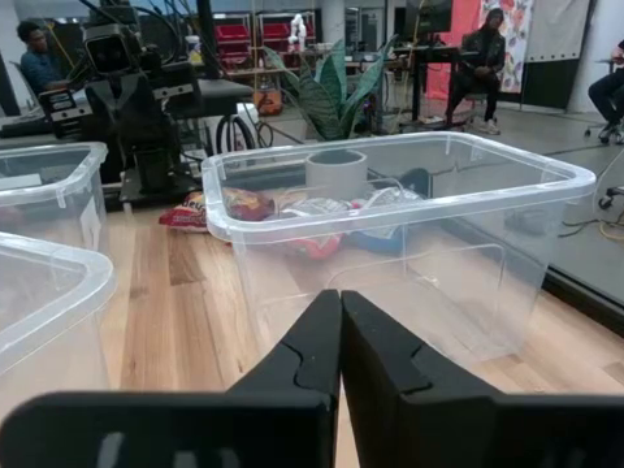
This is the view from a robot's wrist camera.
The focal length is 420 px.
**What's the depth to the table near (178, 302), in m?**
Approximately 0.436 metres

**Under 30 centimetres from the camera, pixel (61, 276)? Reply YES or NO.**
YES

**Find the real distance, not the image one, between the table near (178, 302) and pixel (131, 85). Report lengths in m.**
Approximately 0.279 metres

